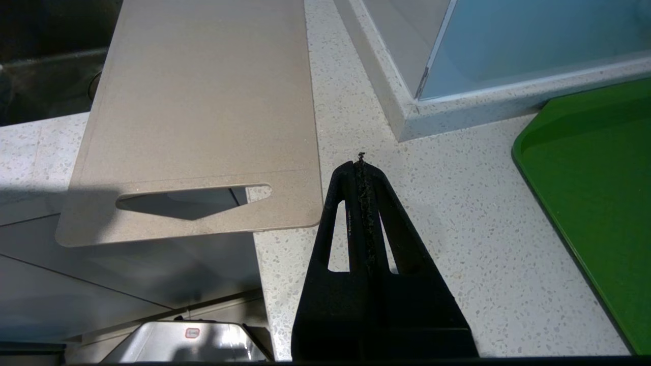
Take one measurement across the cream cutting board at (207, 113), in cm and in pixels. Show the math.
Real size ≈ 25.4 cm
Edges: (87, 124), (312, 105)
Size in the image = √((312 − 87)² + (124 − 105)²) = 226 px
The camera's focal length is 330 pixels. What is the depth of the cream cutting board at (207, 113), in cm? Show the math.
Distance from the camera = focal length × real size / size in the image = 330 × 25.4 / 226 = 37.1 cm
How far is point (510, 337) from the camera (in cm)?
27.6
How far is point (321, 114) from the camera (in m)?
0.381
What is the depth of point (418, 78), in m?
0.315
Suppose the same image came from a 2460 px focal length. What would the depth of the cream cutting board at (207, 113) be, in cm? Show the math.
Distance from the camera = focal length × real size / size in the image = 2460 × 25.4 / 226 = 276.5 cm
